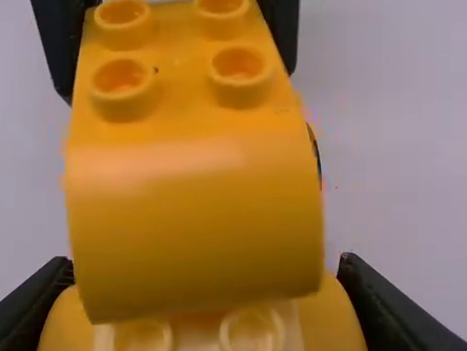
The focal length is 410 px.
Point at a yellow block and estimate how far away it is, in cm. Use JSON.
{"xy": [194, 197], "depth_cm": 5.2}
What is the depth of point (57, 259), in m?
0.085
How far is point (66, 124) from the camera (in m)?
0.146
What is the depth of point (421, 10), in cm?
18.2
